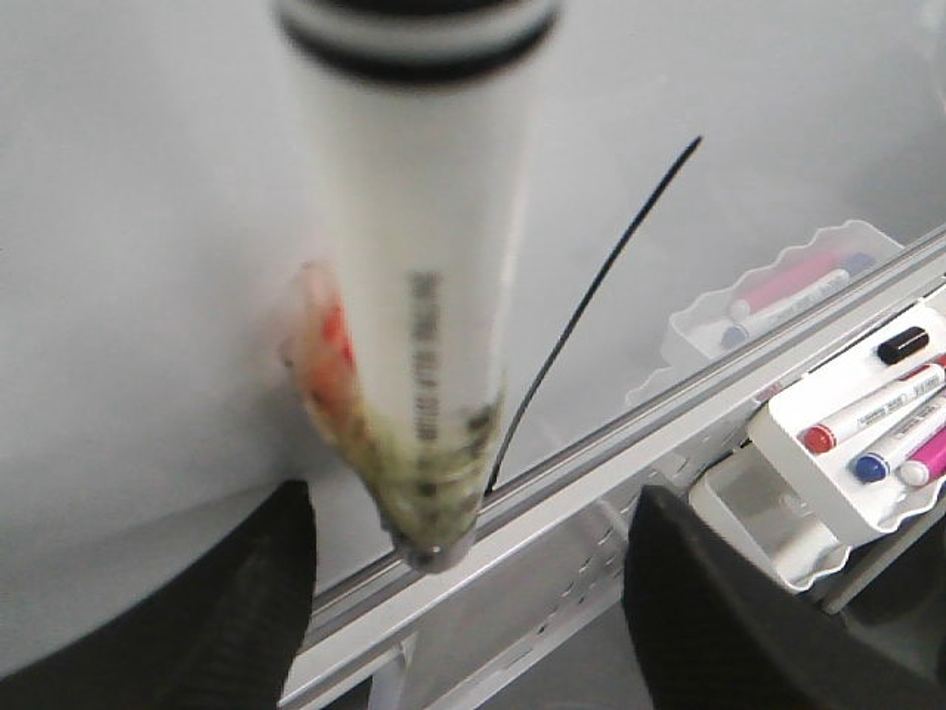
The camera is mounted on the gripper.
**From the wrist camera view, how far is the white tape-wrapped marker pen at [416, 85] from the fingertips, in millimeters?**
71 millimeters

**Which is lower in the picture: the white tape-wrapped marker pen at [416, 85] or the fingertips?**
the fingertips

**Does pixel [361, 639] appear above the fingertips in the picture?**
no

